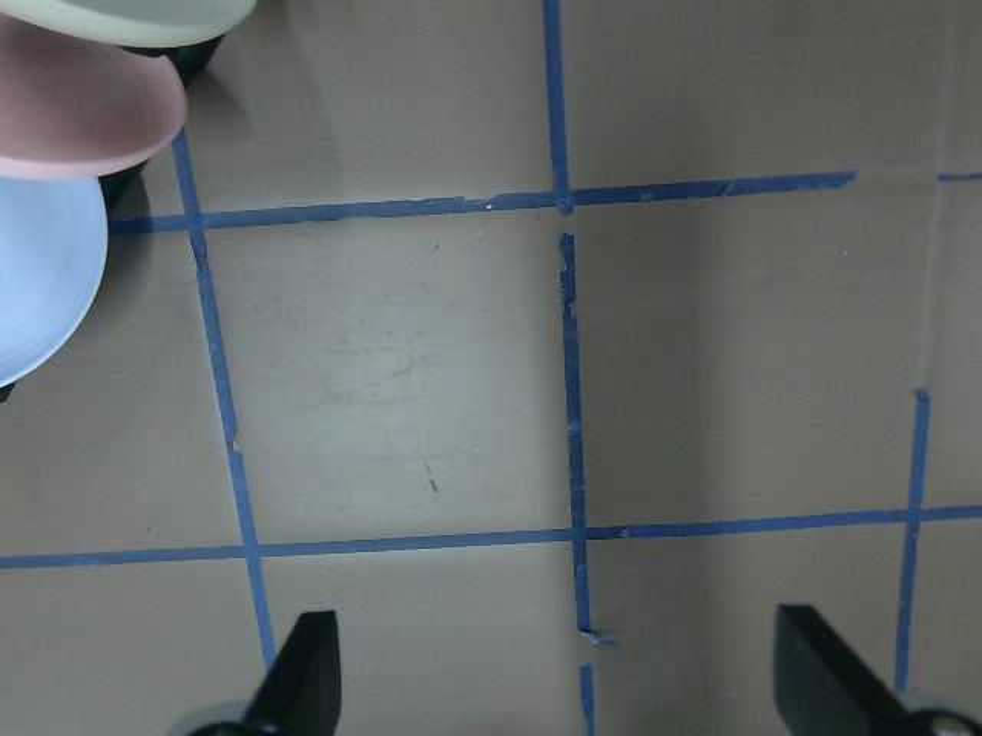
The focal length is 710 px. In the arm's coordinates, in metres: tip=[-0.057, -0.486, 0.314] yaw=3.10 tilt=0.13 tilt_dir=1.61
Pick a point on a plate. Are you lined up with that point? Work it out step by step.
Plate: pixel (52, 221)
Spot straight below the gripper: (511, 339)
Offset right in the picture ~ -0.281 m
Offset up in the picture ~ 0.084 m
Picture right, in the arm's axes = (cos(yaw), sin(yaw)) = (cos(3.10), sin(3.10)) = (-0.999, 0.042)
Picture up, in the arm's axes = (-sin(yaw), cos(yaw)) = (-0.042, -0.999)
Move = offset right * picture right + offset up * picture up = -0.281 * (-0.999, 0.042) + 0.084 * (-0.042, -0.999) = (0.277, -0.096) m
Target = tip + move = (-0.057, -0.486) + (0.277, -0.096) = (0.220, -0.582) m
Distance to move = sqrt(0.277**2 + (-0.096)**2) = 0.293 m
Lined up (within 0.02 m)? 0.293 >= 0.02, so no
